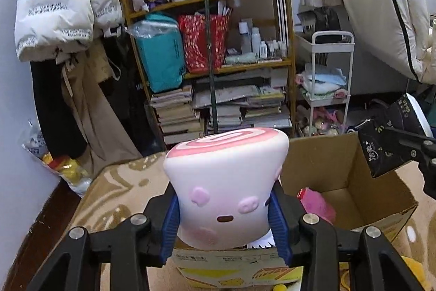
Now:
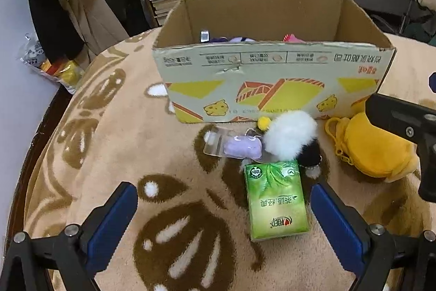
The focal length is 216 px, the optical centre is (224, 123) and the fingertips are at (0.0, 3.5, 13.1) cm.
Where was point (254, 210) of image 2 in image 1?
out of view
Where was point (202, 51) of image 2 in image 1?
[219, 254]
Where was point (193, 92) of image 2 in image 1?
[207, 274]
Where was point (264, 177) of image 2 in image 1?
out of view
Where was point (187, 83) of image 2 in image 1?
[201, 269]
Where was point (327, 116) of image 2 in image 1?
[343, 270]
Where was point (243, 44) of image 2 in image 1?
[263, 250]
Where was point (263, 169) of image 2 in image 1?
out of view
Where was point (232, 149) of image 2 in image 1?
out of view
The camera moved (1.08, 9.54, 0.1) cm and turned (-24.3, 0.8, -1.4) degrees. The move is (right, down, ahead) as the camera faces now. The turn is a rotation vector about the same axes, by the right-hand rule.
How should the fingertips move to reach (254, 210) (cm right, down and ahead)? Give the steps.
Match in image 1: out of view, so can't triangulate
Depth ≈ 18.1 cm
Right of the camera ≈ 2.7 cm
Down from the camera ≈ 7.9 cm
From the fingertips = (right, down, depth) - fingertips = (2.7, 7.9, 18.1) - (0.0, 3.5, 13.1) = (2.7, 4.4, 5.0) cm
Is that point where the fingertips would close? no
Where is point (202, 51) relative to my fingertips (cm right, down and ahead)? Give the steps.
Match in image 1: (219, 254)
Lens distortion: too large to triangulate
Depth ≈ 17.6 cm
Right of the camera ≈ -1.8 cm
Down from the camera ≈ -6.1 cm
From the fingertips = (right, down, depth) - fingertips = (-1.8, -6.1, 17.6) - (0.0, 3.5, 13.1) = (-1.8, -9.6, 4.5) cm
Is that point where the fingertips would close? no
